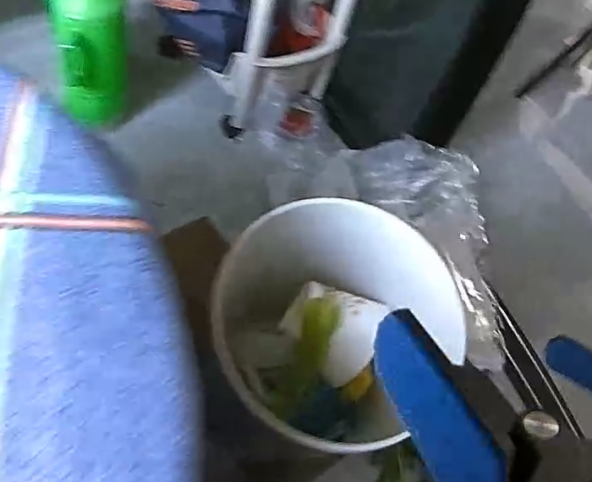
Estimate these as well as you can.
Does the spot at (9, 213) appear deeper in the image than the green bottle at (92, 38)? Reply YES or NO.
NO
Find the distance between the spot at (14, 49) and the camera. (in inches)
~38.6 inches
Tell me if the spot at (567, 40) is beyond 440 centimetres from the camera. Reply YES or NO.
NO
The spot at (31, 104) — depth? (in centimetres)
~27.2 centimetres
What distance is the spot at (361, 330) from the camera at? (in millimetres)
~454 millimetres
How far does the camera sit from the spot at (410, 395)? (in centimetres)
~10.8 centimetres
